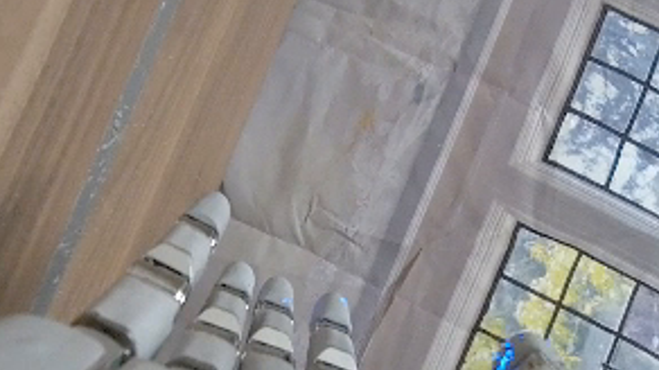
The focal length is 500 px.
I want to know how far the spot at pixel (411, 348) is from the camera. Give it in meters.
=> The spot at pixel (411, 348) sits about 0.490 meters away.
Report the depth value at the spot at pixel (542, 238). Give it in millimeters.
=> Looks like 520 millimeters.
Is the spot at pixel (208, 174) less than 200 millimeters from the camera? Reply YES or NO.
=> NO
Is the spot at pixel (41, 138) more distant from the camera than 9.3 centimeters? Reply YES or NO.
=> YES
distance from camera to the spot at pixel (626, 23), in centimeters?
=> Maybe 57.5 centimeters.
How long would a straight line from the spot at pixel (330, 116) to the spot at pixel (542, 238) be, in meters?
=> Estimated: 0.246 meters.
